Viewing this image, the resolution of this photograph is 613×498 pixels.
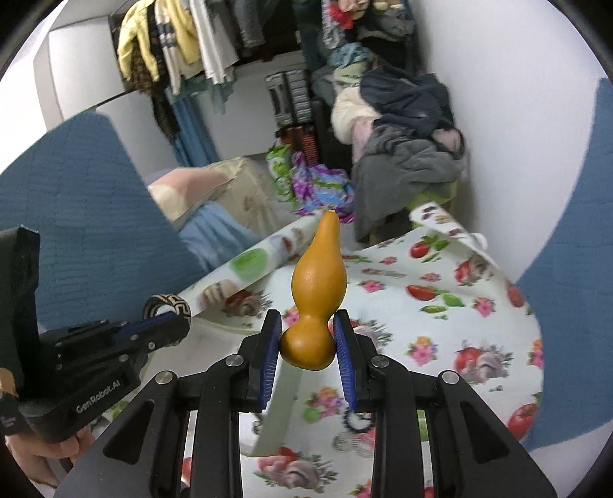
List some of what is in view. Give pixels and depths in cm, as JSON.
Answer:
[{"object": "gourd pendant", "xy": [315, 295], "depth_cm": 11.1}]

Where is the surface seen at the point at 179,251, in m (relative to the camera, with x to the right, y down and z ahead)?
(-0.275, -0.011, 0.467)

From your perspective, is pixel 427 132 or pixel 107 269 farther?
pixel 427 132

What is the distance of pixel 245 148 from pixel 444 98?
77.43 inches

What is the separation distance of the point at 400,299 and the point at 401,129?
602mm

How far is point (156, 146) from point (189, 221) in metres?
1.938

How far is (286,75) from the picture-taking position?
115.7cm

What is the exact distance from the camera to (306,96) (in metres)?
1.248

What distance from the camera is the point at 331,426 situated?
28.1 cm

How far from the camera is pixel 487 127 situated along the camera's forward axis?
0.494m

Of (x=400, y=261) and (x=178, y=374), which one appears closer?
(x=178, y=374)

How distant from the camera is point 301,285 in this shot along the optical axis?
4.53 inches

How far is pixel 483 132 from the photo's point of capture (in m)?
0.534

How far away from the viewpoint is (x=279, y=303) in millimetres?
466

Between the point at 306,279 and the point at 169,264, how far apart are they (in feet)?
1.431

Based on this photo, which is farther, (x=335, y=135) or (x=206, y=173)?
(x=335, y=135)

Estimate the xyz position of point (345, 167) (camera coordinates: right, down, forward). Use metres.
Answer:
(0.263, -0.566, 1.430)

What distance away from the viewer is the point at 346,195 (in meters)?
1.289
